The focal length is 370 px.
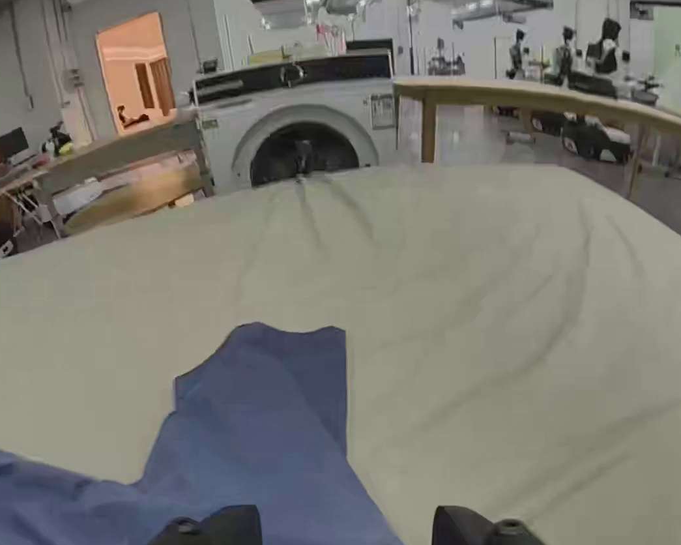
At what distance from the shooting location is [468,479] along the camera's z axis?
0.191 metres

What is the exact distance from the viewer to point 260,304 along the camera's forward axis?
1.223 feet

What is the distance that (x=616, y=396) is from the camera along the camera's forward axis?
228 mm

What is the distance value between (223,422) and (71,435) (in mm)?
158

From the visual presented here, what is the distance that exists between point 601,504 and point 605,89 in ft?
6.586

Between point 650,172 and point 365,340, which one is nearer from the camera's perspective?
point 365,340

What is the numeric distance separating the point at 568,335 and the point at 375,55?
1.009m

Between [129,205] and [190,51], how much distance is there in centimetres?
486.4

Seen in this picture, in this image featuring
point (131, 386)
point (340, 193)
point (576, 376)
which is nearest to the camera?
point (576, 376)

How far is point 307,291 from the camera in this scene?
384 mm

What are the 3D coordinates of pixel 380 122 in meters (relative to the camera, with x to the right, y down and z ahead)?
(0.121, -0.468, 1.098)

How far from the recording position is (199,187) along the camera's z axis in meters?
1.419

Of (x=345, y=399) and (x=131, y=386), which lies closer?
(x=345, y=399)

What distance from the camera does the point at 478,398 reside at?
0.244 meters

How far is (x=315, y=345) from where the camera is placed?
0.979ft

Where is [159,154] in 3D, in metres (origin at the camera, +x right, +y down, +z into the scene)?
(-0.649, -0.452, 1.227)

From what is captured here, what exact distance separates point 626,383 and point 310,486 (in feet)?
0.865

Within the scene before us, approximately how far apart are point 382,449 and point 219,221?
49.9 cm

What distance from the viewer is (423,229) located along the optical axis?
48.5 centimetres

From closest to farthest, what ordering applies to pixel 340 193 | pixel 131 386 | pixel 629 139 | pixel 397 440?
pixel 397 440, pixel 131 386, pixel 340 193, pixel 629 139

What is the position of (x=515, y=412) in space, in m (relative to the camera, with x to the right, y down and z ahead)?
(0.125, 0.095, 0.230)

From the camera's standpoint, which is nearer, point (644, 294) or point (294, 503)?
point (294, 503)

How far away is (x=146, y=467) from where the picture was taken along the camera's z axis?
201 millimetres
